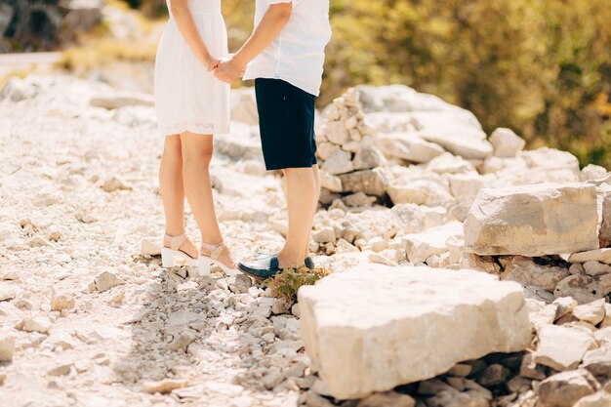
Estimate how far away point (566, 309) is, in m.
3.60
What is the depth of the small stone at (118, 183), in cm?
642.6
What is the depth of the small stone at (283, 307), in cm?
398.6
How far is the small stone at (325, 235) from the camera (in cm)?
534.0
